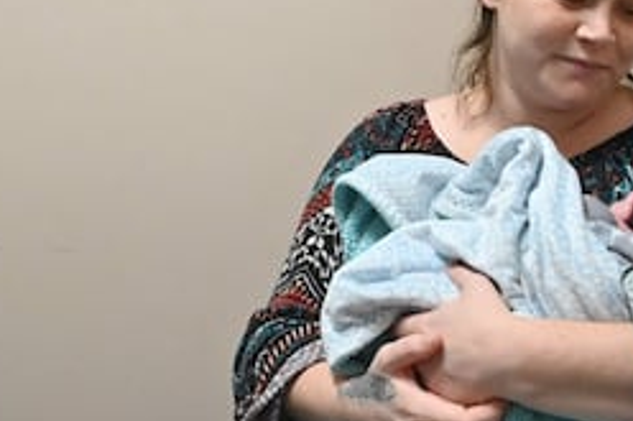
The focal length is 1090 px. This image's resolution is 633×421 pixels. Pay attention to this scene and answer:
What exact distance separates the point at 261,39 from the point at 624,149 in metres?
0.56

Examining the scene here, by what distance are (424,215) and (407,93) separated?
1.57 ft

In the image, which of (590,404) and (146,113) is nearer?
(590,404)

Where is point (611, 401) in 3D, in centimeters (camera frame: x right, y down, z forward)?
(23, 15, 86)

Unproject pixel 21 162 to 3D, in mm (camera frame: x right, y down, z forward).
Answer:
(-409, -68, 1516)

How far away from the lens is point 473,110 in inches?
47.6

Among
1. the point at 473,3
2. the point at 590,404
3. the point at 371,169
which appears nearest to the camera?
the point at 590,404

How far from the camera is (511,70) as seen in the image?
3.69ft

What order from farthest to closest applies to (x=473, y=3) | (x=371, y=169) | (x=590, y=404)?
(x=473, y=3), (x=371, y=169), (x=590, y=404)

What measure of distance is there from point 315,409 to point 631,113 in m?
0.47

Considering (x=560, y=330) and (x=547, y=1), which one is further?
(x=547, y=1)

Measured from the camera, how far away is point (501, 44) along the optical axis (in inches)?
44.6

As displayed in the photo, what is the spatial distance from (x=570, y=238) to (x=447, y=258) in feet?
0.36

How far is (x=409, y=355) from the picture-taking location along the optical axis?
920 mm

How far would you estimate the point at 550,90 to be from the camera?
1.10 metres

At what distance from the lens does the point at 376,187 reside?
1.03 meters

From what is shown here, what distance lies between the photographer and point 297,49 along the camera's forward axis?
149 centimetres

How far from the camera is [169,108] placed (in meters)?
1.50

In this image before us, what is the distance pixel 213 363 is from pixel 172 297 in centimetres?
11

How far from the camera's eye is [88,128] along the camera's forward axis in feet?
4.94

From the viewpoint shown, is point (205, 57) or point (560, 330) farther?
point (205, 57)

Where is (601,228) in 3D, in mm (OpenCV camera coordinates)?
(246, 15, 945)

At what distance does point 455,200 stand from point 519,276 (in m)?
0.10
